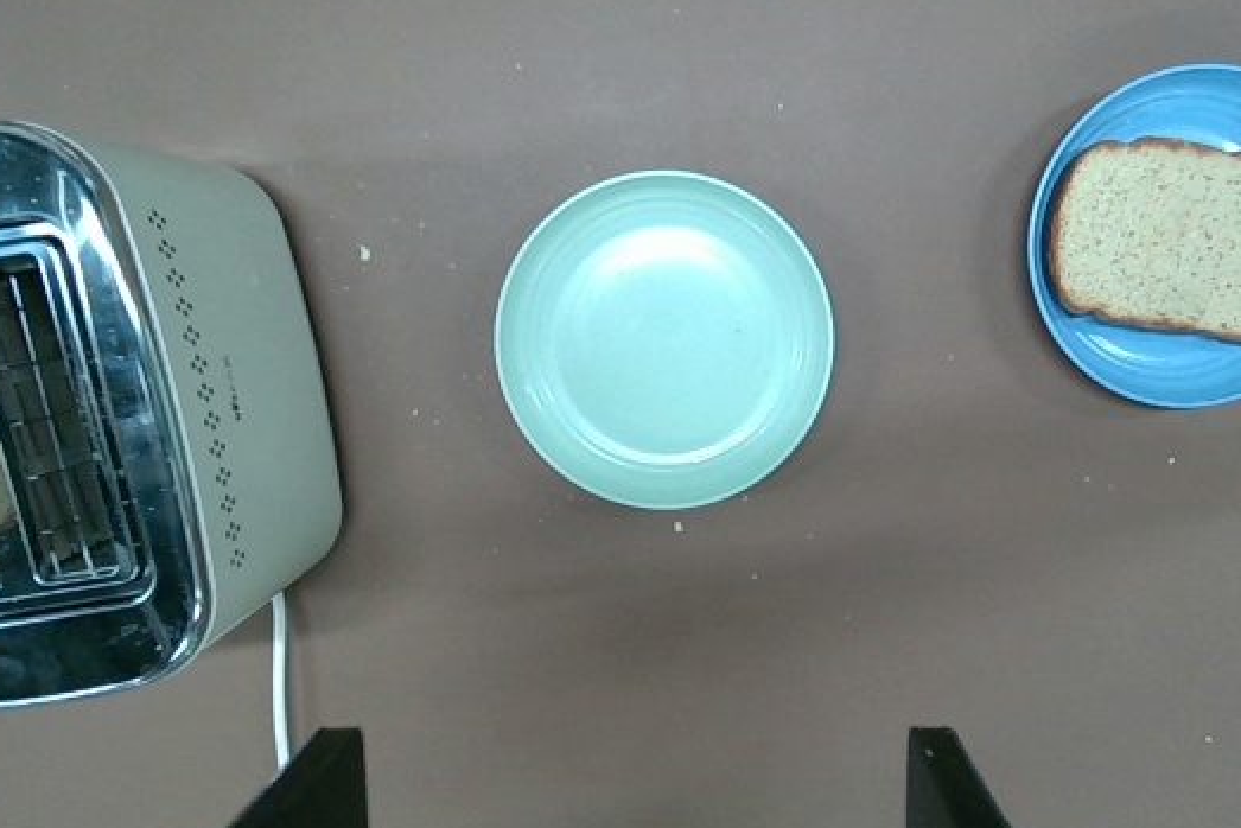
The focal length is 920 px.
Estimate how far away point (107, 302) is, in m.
0.376
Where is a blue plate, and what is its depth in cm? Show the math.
Position in the image: (1225, 105)
Edges: (1197, 65), (1197, 406)
Apparent size = 406 − 65 = 341 px
True size ≈ 20.0 cm
Depth = focal length × true size ÷ apparent size = 920 × 20.0 ÷ 341 = 54.0 cm
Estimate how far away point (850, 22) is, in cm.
53.7
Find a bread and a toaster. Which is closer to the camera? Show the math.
Bread: at (1168, 228), depth ≈ 53.3 cm
Toaster: at (124, 330), depth ≈ 37.9 cm
Comparison: 37.9 < 53.3
Answer: toaster
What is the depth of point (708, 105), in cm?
54.4
